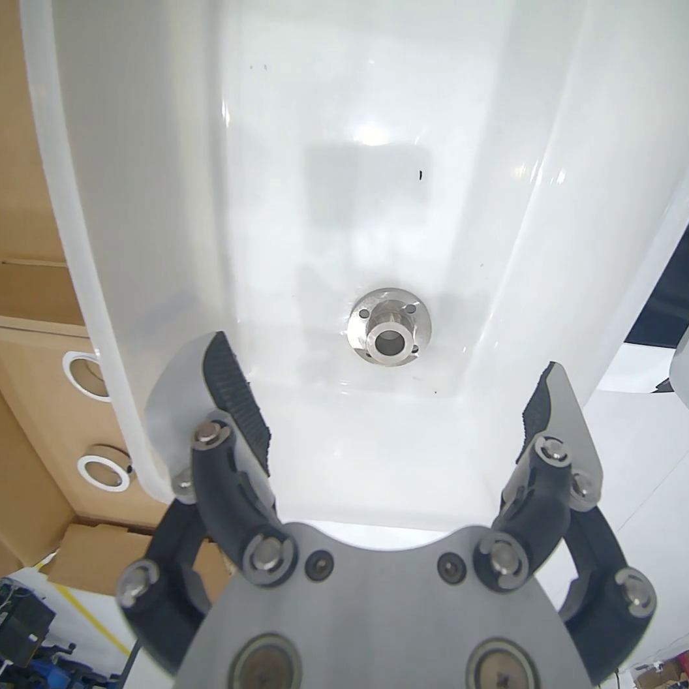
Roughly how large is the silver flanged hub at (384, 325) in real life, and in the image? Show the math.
Physical size ≈ 5.5 cm
Edges: (349, 317), (430, 336)
Apparent size = sqrt((430 - 349)^2 + (336 - 317)^2) = 83 px
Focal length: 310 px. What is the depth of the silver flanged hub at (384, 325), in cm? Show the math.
Depth = focal length * physical size / apparent size = 310 * 5.5 / 83 = 20.5 cm
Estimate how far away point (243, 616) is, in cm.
5.1
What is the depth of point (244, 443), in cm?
8.4
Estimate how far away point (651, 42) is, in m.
0.12
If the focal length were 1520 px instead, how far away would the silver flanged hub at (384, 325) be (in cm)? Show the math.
Depth = focal length * physical size / apparent size = 1520 * 5.5 / 83 = 100.7 cm
